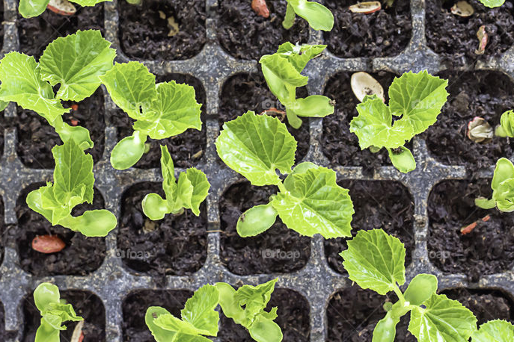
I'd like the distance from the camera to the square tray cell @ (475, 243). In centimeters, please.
45.6 centimeters or so.

